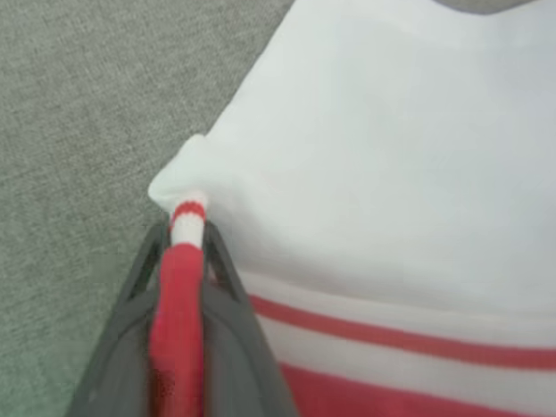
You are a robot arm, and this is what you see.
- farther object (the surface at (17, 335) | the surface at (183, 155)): The surface at (183, 155)
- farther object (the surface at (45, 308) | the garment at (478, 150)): The garment at (478, 150)
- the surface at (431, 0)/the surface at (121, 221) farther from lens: The surface at (431, 0)
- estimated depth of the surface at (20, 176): 10 cm
